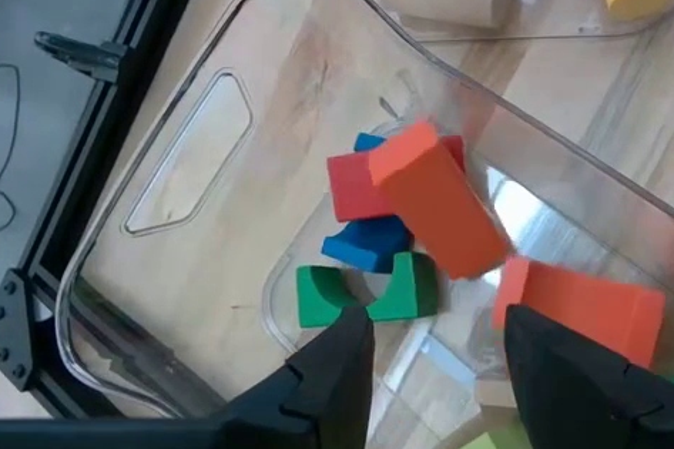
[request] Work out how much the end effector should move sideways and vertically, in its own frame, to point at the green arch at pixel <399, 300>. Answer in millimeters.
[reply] left by 9 mm and down by 38 mm
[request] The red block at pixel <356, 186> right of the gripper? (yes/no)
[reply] no
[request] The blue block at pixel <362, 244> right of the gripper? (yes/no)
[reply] no
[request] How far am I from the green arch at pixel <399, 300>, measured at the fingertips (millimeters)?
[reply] 99 mm
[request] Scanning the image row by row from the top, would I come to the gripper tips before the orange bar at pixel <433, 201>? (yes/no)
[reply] no
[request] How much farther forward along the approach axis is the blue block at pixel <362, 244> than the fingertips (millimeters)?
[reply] 105 mm
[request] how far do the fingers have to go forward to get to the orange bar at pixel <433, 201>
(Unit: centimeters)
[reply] 9.5 cm
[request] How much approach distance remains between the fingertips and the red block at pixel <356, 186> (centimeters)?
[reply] 11.0 cm
